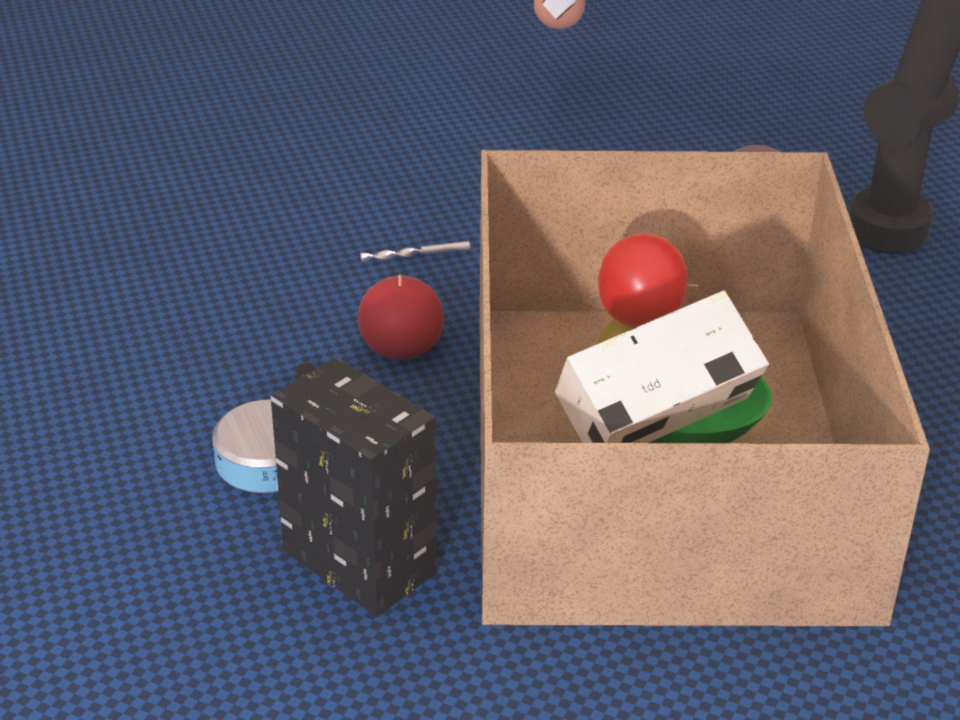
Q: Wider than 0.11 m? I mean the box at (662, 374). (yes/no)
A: No
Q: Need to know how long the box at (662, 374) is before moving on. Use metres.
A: 0.15 m
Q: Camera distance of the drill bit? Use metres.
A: 1.60 m
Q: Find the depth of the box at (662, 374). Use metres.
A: 1.18 m
